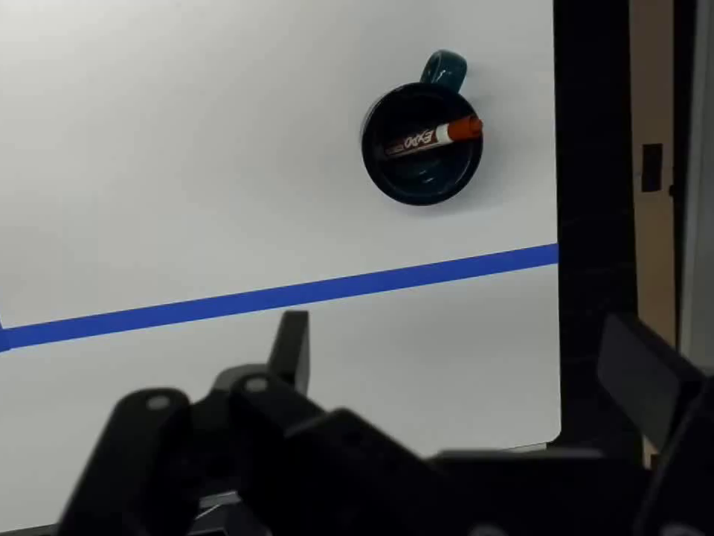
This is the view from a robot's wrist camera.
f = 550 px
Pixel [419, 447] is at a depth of 67.3 cm.
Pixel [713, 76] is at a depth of 121.4 cm.
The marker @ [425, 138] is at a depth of 47.4 cm.
